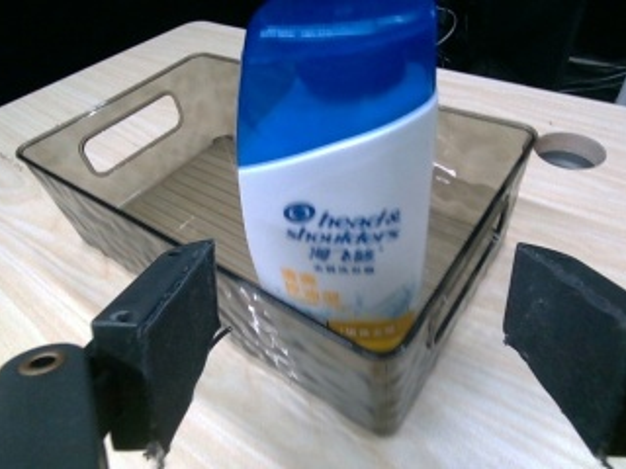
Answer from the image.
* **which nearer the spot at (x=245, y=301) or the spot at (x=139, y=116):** the spot at (x=245, y=301)
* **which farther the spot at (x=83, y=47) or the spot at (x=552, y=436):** the spot at (x=83, y=47)
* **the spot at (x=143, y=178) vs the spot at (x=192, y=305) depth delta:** 25.1 cm
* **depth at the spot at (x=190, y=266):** 8.4 cm
